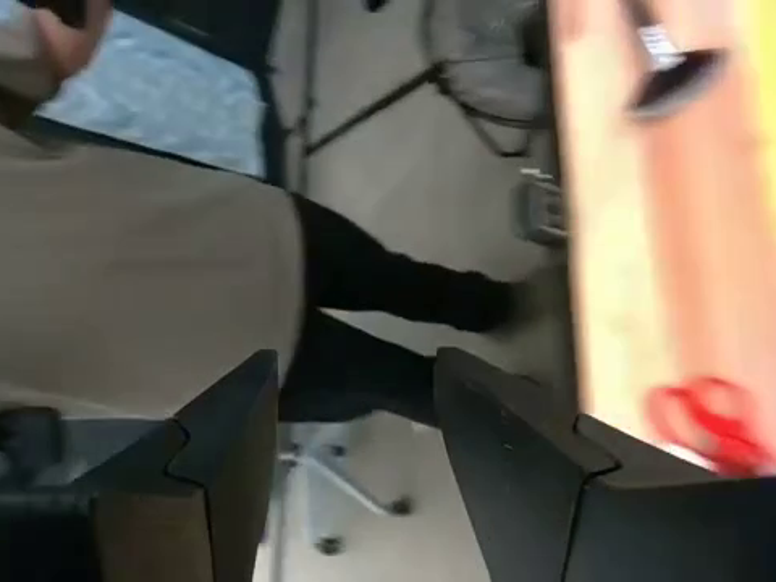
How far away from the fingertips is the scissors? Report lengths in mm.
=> 374mm.
